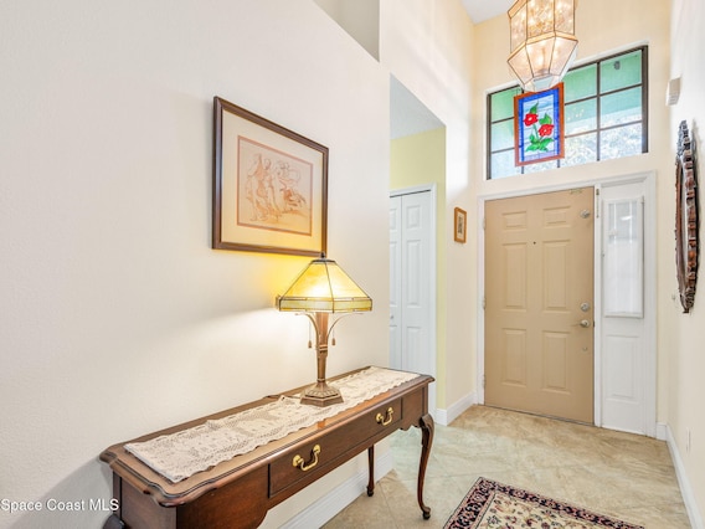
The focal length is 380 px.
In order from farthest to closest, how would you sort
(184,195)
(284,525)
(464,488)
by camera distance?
(464,488) → (284,525) → (184,195)

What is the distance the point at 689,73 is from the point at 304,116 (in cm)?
217

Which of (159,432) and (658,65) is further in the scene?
(658,65)

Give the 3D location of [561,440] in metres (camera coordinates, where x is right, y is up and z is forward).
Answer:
(1.59, -1.34, 2.93)

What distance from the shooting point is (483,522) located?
6.39ft

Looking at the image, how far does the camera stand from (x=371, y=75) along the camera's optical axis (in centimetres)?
235

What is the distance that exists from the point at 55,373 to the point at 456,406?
10.1 ft

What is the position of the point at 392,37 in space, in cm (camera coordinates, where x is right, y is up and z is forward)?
(27, 151, 254)

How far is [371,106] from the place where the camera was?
2359 mm

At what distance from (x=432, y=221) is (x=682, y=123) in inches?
66.8

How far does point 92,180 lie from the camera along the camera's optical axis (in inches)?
44.1

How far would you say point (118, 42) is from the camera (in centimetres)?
119

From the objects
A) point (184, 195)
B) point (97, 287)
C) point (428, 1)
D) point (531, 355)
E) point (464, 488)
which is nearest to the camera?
point (97, 287)

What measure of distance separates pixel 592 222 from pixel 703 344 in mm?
1693

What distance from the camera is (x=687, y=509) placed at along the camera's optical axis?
6.71 feet

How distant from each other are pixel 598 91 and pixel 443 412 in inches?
122

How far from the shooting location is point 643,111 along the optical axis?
123 inches

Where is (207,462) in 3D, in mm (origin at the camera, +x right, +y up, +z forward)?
(-393, -537, 1029)

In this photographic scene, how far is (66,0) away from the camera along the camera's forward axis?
108 centimetres

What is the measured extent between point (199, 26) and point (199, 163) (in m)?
0.51

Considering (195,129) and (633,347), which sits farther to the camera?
(633,347)

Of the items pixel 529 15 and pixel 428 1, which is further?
pixel 428 1

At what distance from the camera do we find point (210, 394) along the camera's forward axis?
1.44 m
